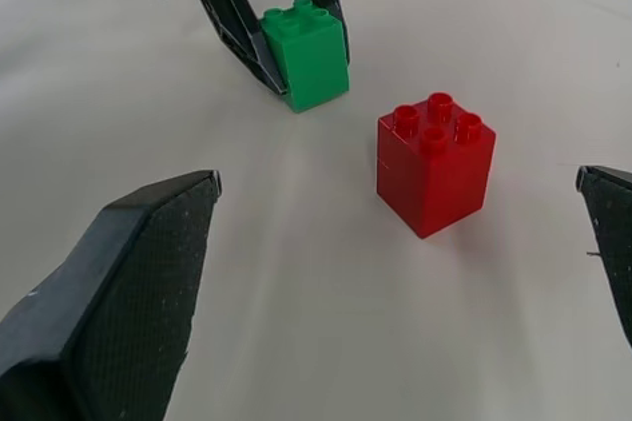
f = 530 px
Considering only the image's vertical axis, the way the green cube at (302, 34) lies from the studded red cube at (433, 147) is up.
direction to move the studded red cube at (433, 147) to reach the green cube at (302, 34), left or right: left
